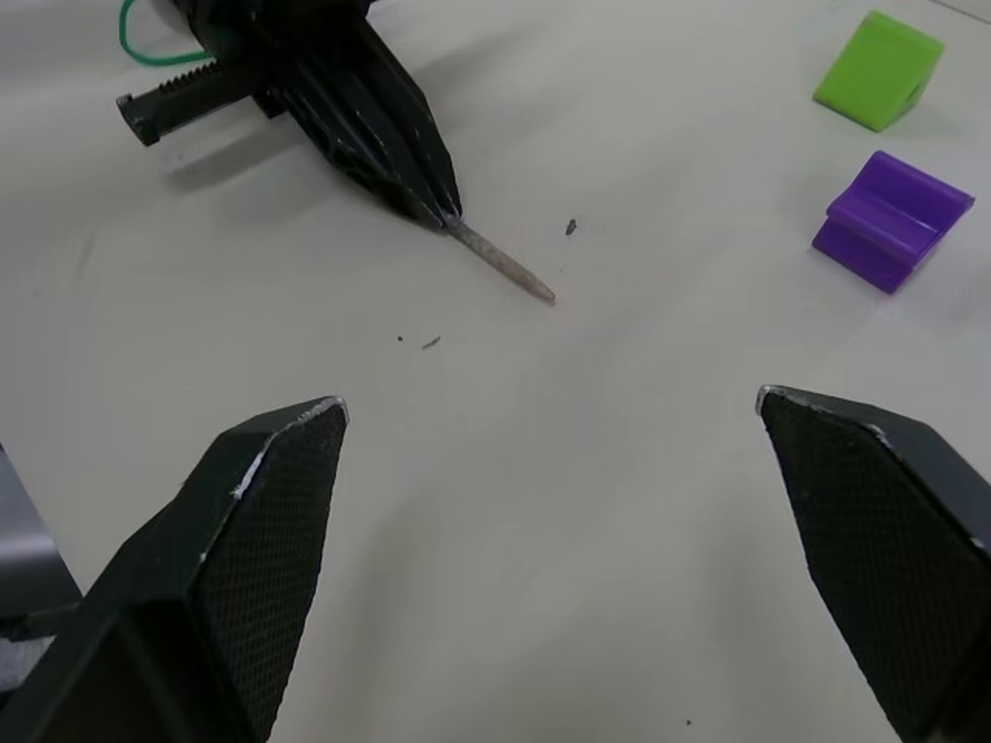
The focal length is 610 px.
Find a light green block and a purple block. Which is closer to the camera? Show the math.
Light green block: pixel (878, 78), depth ≈ 22.0 cm
Purple block: pixel (895, 212), depth ≈ 17.5 cm
Depths: 17.5 < 22.0
Closer to the camera: purple block
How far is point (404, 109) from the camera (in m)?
0.194
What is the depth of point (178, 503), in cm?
6.4
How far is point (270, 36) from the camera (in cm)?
18.4
